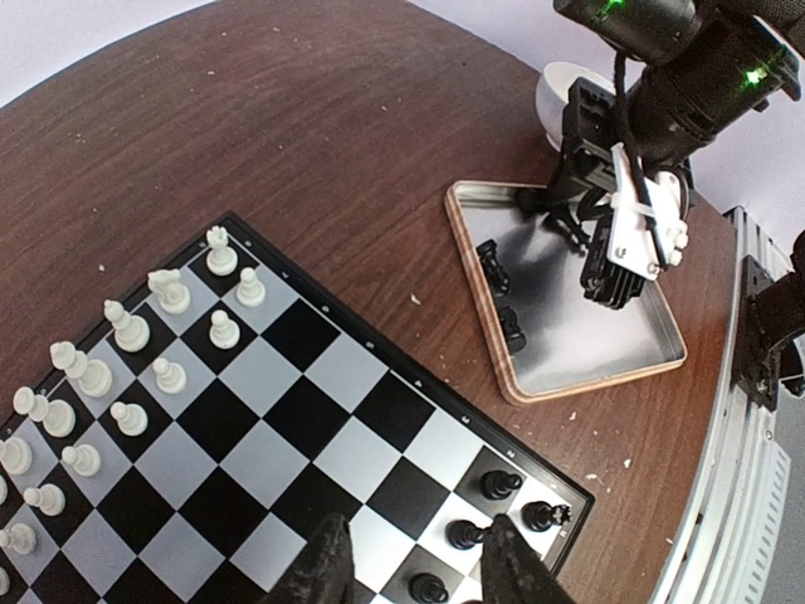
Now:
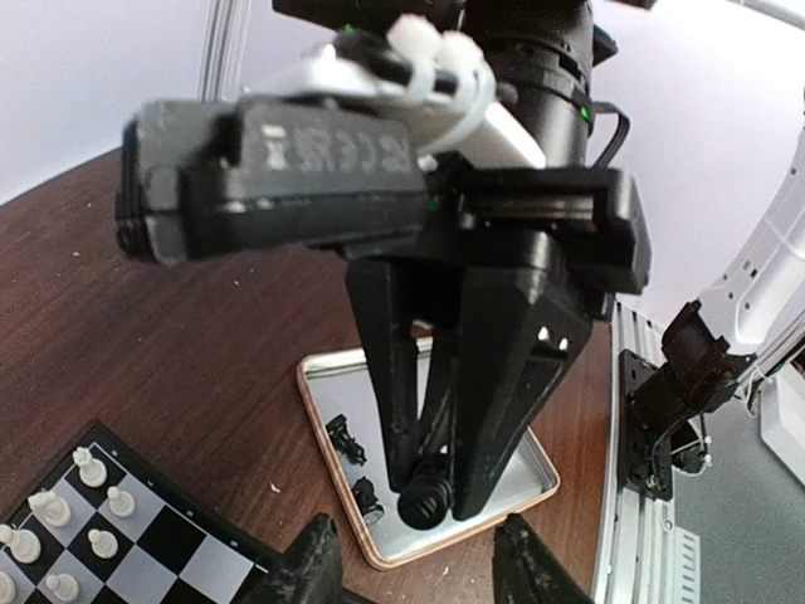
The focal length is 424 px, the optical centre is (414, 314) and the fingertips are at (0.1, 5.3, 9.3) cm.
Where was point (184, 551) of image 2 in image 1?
[313, 348]
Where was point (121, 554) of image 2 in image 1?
[241, 345]
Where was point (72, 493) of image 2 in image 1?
[194, 281]
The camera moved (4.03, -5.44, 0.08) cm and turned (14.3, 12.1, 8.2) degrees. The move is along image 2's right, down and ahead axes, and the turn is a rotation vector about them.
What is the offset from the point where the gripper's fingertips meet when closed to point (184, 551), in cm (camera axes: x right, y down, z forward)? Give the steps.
Match in image 1: (313, 348)
Lens distortion: too large to triangulate
Depth: about 18.9 cm
Right of the camera: about -12.9 cm
Down from the camera: about 13.4 cm
From the fingertips = (right, down, depth) - fingertips = (-12.9, 13.4, 18.9) - (0.1, 5.3, 9.3) = (-13.0, 8.1, 9.6) cm
Would the fingertips close on that exact spot? no
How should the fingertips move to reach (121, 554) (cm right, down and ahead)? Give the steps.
Match in image 1: (241, 345)
Lens distortion: too large to triangulate
Depth: about 17.1 cm
Right of the camera: about -16.3 cm
Down from the camera: about 13.4 cm
From the fingertips = (right, down, depth) - fingertips = (-16.3, 13.4, 17.1) - (0.1, 5.3, 9.3) = (-16.4, 8.1, 7.8) cm
Would the fingertips close on that exact spot? no
